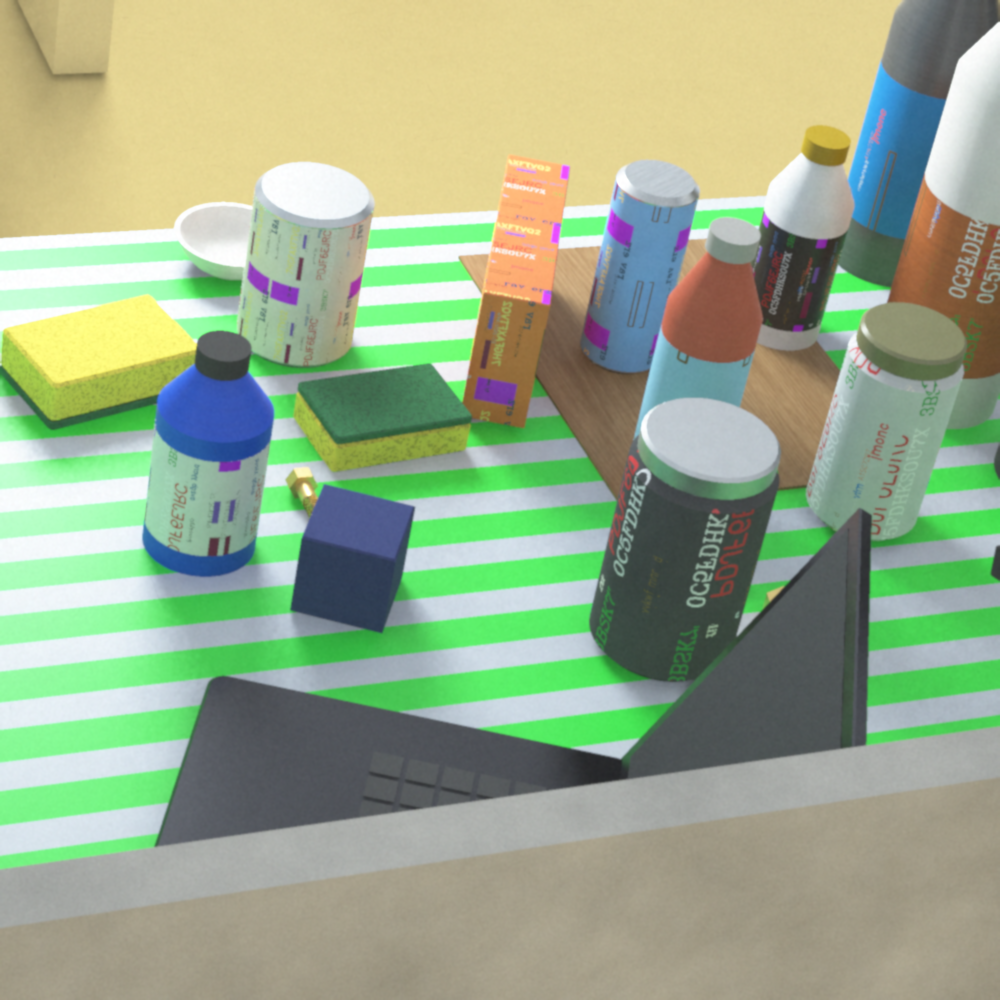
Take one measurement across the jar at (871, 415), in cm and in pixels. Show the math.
True size ≈ 6.9 cm
Opposite edges: (831, 404), (942, 436)
Size in the image = sqrt((942 - 831)^2 + (436 - 404)^2) = 116 px
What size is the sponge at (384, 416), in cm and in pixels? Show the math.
True size ≈ 9.9 cm
Opposite edges: (302, 429), (463, 404)
Size in the image = sqrt((463 - 302)^2 + (429 - 404)^2) = 163 px
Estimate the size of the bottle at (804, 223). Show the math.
True size ≈ 15.4 cm
Opposite edges: (770, 347), (831, 127)
Size in the image = sqrt((831 - 770)^2 + (347 - 127)^2) = 228 px
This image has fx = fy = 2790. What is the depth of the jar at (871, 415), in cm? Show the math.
Distance from the camera = focal length * true size / size in the image = 2790 * 6.9 / 116 = 166.0 cm
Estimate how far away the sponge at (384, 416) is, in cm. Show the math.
Distance from the camera = focal length * true size / size in the image = 2790 * 9.9 / 163 = 169.5 cm
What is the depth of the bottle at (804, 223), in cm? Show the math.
Distance from the camera = focal length * true size / size in the image = 2790 * 15.4 / 228 = 188.4 cm
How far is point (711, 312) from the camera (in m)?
1.618
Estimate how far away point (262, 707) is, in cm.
147.3
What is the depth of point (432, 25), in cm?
356.1
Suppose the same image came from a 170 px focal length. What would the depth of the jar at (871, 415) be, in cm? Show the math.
Distance from the camera = focal length * true size / size in the image = 170 * 6.9 / 116 = 10.1 cm
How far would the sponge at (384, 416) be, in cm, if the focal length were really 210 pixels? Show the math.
Distance from the camera = focal length * true size / size in the image = 210 * 9.9 / 163 = 12.8 cm
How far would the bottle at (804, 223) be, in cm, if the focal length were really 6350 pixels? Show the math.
Distance from the camera = focal length * true size / size in the image = 6350 * 15.4 / 228 = 428.9 cm
